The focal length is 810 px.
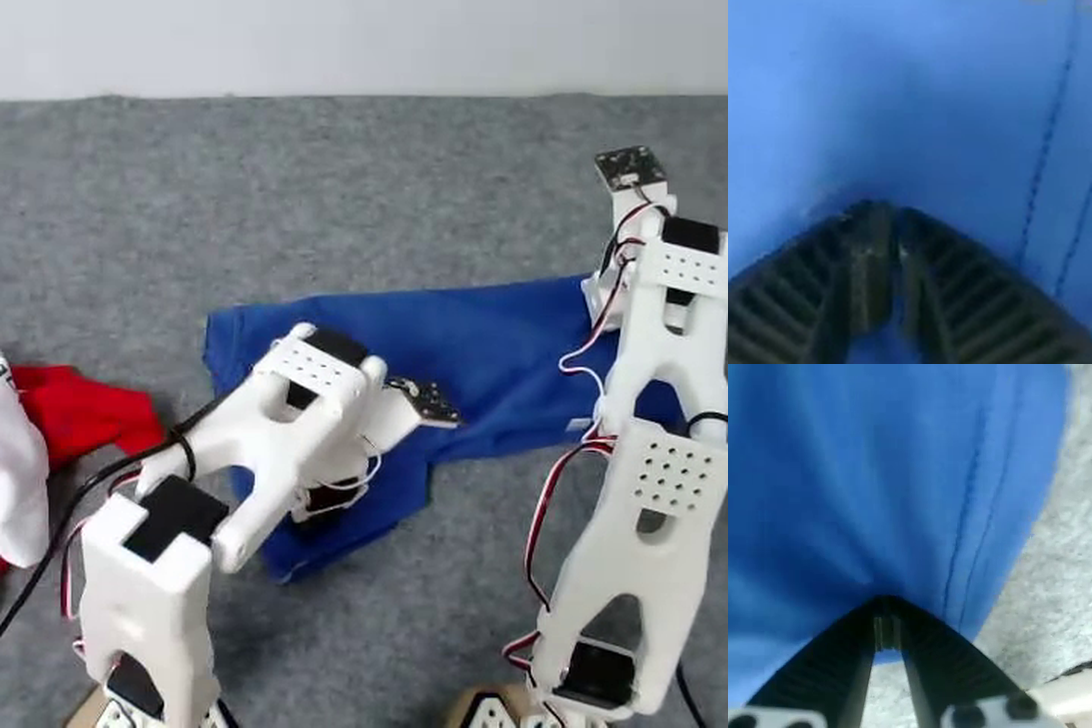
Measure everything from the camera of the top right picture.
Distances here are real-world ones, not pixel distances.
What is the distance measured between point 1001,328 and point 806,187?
0.116 feet

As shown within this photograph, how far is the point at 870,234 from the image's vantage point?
118mm

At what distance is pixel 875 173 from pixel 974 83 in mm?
19

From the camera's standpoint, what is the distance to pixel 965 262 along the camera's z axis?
11.4 cm

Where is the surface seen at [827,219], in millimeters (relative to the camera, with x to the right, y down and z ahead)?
(-12, 5, 120)

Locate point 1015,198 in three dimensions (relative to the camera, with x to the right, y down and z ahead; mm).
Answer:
(16, 2, 121)

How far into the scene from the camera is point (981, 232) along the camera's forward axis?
12.3 cm

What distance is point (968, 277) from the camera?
0.112m

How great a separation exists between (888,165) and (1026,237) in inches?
0.92

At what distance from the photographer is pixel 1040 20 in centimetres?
11.2

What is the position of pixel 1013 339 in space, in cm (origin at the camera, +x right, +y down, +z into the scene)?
(1.3, 1.9, 10.1)

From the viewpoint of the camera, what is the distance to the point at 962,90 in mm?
114

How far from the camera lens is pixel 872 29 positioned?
11.0cm

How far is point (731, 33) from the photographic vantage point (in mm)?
109

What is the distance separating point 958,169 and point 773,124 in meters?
0.027

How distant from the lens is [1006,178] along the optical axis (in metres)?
0.119

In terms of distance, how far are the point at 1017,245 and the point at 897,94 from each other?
0.098ft

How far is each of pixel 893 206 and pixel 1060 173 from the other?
0.084 ft
